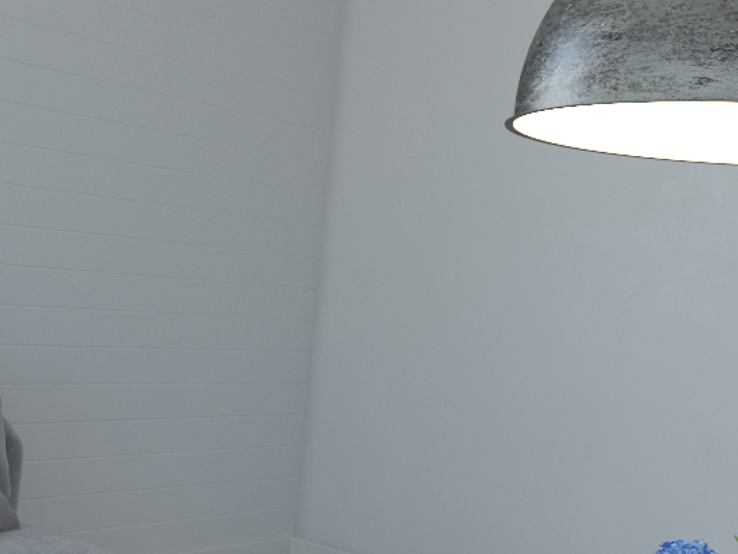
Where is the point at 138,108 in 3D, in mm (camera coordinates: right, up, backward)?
(-921, 673, -4944)

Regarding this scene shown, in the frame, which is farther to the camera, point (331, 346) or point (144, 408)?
point (331, 346)

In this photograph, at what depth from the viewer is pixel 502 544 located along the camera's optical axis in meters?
5.20

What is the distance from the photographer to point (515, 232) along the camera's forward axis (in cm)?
525

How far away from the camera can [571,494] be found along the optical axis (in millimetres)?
5021

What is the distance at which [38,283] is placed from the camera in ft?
15.1

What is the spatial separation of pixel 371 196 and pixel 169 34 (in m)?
1.23

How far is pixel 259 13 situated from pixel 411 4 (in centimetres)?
69

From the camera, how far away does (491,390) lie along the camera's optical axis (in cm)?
527

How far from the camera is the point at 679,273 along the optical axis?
4.81 m

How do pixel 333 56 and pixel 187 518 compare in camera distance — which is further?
pixel 333 56

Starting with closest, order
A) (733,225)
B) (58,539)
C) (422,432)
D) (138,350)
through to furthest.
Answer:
1. (58,539)
2. (733,225)
3. (138,350)
4. (422,432)

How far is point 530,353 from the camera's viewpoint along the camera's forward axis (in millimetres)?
5173

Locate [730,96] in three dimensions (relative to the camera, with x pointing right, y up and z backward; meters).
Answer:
(0.37, 0.19, -1.36)

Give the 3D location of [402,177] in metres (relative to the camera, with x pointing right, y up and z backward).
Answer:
(0.15, 0.44, -5.62)

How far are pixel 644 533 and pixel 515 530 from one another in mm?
560

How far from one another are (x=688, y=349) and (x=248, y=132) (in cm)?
204

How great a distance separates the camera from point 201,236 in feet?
17.3

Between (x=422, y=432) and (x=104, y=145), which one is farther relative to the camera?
(x=422, y=432)

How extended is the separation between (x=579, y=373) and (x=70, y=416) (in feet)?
6.60

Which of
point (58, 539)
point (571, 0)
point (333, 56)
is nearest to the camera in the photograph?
point (571, 0)

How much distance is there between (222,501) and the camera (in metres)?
5.49

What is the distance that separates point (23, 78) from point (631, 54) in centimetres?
348
